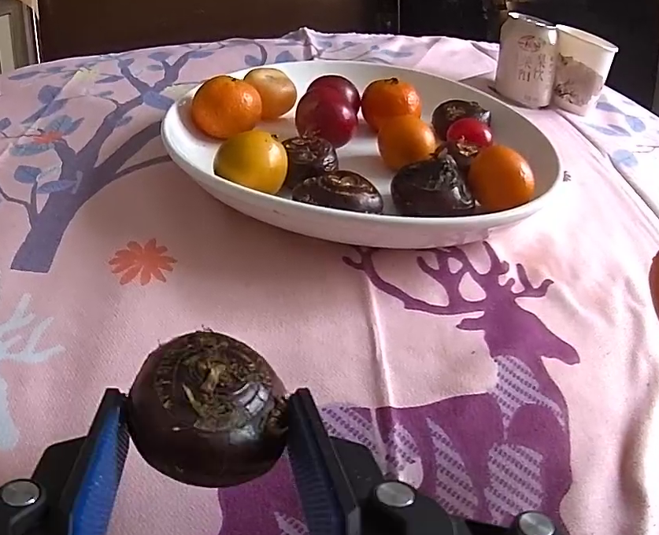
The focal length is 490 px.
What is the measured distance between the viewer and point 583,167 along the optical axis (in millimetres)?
359

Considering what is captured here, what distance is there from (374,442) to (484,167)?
0.520 ft

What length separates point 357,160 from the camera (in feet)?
1.015

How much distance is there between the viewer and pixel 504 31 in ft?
1.442

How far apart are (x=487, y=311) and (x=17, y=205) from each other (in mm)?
274

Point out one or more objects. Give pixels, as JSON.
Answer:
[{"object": "dark water chestnut", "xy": [209, 419]}]

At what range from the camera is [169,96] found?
1.333 ft

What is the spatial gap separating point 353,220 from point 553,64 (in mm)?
378

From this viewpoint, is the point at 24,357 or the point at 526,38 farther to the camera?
the point at 526,38

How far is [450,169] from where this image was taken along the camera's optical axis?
0.244 m

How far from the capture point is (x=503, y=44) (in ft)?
1.460

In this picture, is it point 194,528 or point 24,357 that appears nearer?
point 194,528

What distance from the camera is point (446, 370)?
0.190 meters

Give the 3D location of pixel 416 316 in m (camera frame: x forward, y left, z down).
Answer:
(0.212, -0.039, 0.021)

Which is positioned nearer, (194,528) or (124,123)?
(194,528)

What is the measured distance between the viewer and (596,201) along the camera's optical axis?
0.319 m

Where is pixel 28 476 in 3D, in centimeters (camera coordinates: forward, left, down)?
(13.0, 9.9, 7.3)

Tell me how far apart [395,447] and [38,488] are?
0.400 feet
